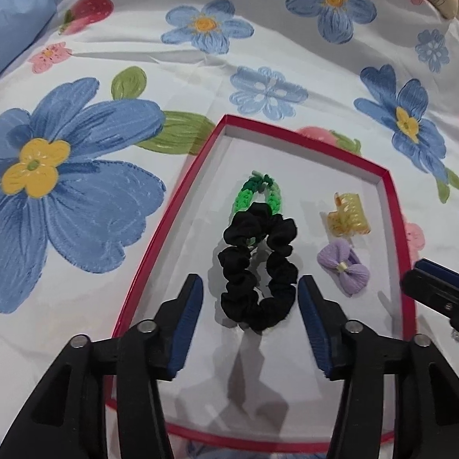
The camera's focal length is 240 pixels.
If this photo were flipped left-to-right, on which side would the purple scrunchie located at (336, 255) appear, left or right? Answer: left
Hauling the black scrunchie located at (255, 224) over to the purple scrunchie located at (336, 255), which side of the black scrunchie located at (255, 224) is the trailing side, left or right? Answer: left
